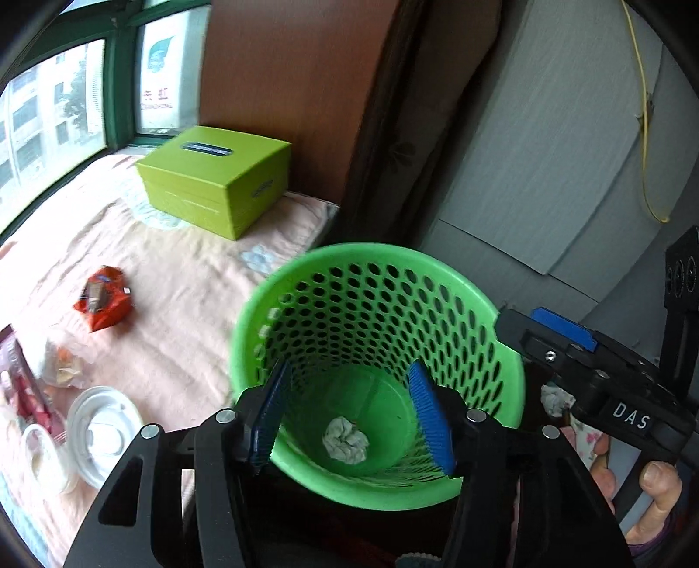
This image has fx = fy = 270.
Is it the crumpled white paper ball seen at <346, 444> or the peach quilted blanket seen at <184, 271> that's farther from the camera? the crumpled white paper ball
What's the camera's distance to the round green perforated plastic basket seen at <472, 302>? No need to be exact. Say it as you would aloud. two hundred eighty-two millimetres
Give the depth of the lime-green cardboard box seen at <214, 175> relative to the camera. No need to be exact. Say it as you would aloud. two hundred sixty-four millimetres
How far from the camera would you say the point at <500, 250> is? No need to be exact. Say it as you would aloud. six hundred twenty-eight millimetres
Determine whether the point at <333, 361> or the point at <528, 460> is closer to the camera. the point at <528, 460>
Depth estimate for the point at <394, 269>, please. No need to be exact. Say it as you would aloud. three hundred twenty-two millimetres
